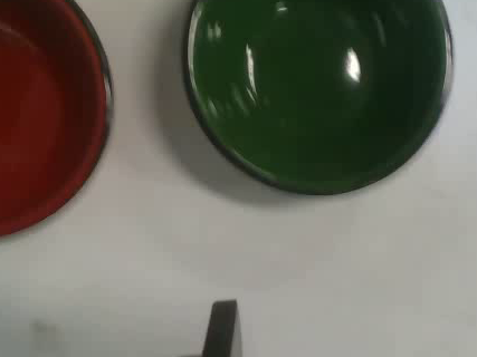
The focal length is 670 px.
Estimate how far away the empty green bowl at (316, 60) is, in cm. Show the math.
Real size ≈ 15.7 cm
Edges: (182, 63), (452, 63)
Apparent size = 452 − 182 = 270 px
Distance from the camera = focal length × real size ÷ apparent size = 670 × 15.7 ÷ 270 = 39.0 cm
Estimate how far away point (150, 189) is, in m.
0.43
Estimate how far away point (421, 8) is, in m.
0.40
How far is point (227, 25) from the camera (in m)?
0.40
